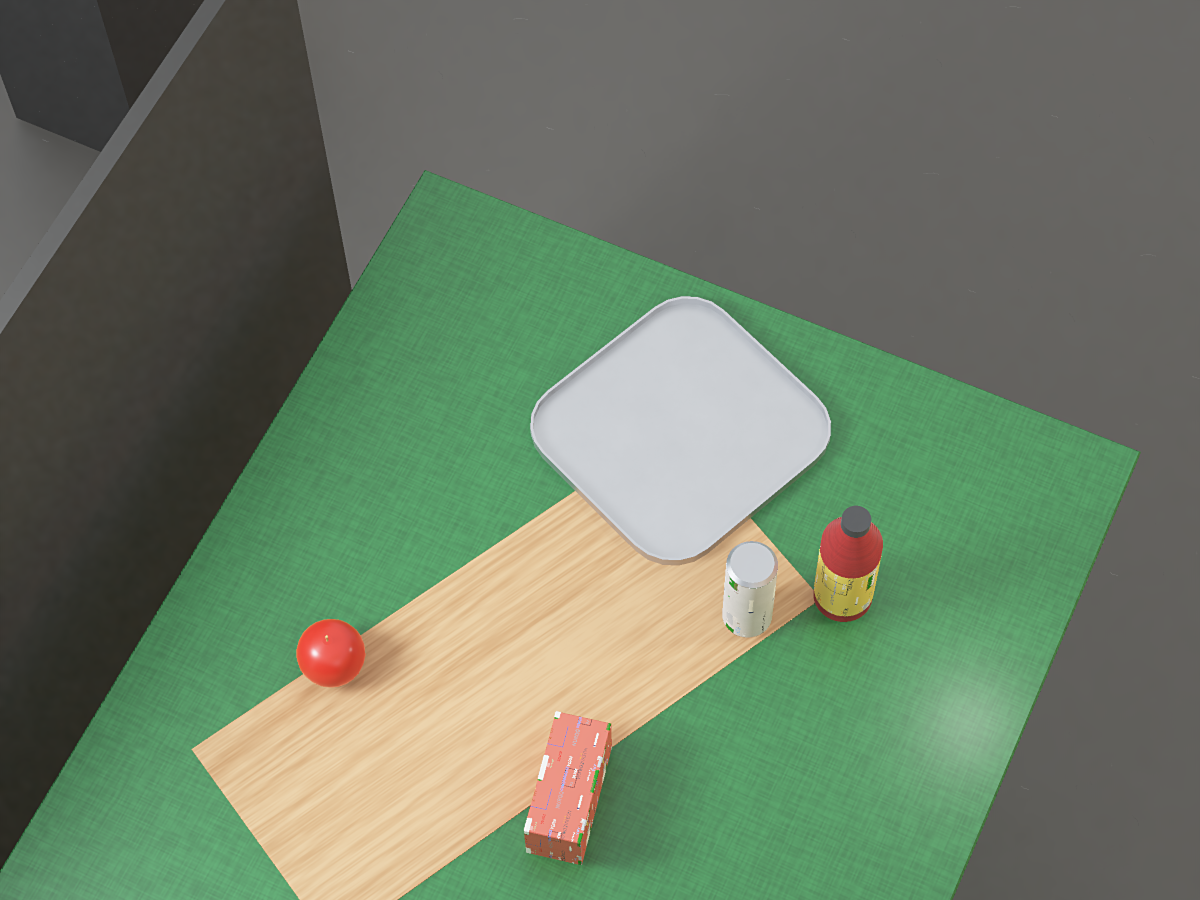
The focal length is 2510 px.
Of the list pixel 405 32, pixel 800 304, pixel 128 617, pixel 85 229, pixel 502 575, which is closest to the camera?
pixel 85 229

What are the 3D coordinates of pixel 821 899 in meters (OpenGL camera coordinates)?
(0.224, -0.454, -2.533)

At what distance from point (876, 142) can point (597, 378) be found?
137.4 cm

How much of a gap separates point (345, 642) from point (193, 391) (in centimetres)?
48.7

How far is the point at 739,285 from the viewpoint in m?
3.920

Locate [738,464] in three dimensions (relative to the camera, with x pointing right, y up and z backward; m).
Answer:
(0.152, -0.016, -2.760)

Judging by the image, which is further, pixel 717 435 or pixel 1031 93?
pixel 1031 93

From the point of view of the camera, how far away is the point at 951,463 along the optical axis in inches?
108.76

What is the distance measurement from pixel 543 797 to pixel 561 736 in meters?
0.067

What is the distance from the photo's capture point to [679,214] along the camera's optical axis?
3983 mm

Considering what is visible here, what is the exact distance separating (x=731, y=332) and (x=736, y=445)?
0.145 meters

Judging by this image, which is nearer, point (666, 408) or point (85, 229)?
point (85, 229)

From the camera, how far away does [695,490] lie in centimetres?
274.5

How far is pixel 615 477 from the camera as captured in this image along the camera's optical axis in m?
2.754

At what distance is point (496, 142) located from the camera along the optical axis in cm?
405.1

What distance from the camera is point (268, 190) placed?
2923mm

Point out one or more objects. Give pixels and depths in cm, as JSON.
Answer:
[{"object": "can", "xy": [749, 589], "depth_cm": 255.4}, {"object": "box", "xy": [568, 788], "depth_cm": 251.8}]

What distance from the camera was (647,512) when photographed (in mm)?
2733
